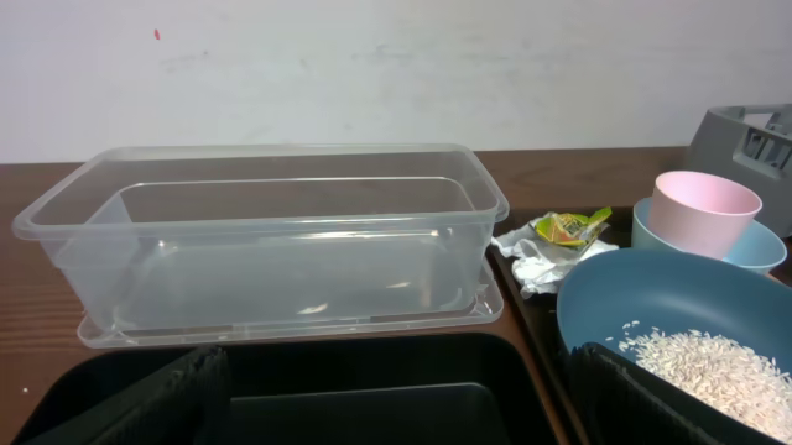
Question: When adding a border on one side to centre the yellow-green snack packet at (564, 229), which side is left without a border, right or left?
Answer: left

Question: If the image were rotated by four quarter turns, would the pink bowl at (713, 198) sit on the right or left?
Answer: right

